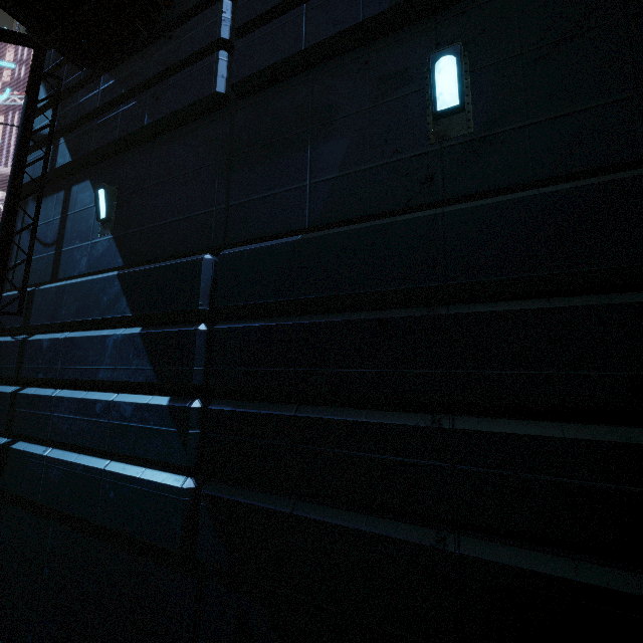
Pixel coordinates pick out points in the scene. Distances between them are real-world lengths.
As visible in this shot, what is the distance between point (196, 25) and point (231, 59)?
1.01m

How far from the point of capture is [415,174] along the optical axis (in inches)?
131

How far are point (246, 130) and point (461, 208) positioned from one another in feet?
10.8

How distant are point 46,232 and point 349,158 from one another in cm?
668

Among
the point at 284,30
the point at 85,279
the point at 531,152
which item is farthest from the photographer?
the point at 85,279

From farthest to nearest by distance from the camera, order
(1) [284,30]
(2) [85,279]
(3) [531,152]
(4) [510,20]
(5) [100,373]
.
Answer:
(2) [85,279] > (5) [100,373] > (1) [284,30] > (4) [510,20] > (3) [531,152]

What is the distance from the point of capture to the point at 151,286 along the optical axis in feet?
15.0

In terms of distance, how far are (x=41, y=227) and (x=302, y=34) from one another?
6.50 meters

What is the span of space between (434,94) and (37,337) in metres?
7.26

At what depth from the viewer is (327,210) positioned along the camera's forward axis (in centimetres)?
373

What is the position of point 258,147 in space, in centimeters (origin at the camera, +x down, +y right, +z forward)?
(-237, -85, 437)

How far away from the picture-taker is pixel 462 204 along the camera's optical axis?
9.61ft

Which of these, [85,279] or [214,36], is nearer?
[214,36]

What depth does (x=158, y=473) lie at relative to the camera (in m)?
4.05

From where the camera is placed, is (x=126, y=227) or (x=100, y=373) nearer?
(x=100, y=373)

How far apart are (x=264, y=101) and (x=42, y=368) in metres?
5.63

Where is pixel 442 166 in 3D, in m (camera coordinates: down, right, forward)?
(-1.55, 1.21, 3.22)

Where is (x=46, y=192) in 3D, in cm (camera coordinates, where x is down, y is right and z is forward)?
(-278, -592, 693)

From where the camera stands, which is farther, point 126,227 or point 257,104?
point 126,227

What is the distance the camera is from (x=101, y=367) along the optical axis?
4.79 meters

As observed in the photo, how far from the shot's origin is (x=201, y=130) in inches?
195

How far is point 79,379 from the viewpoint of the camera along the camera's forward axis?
4984mm

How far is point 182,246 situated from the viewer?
474 centimetres
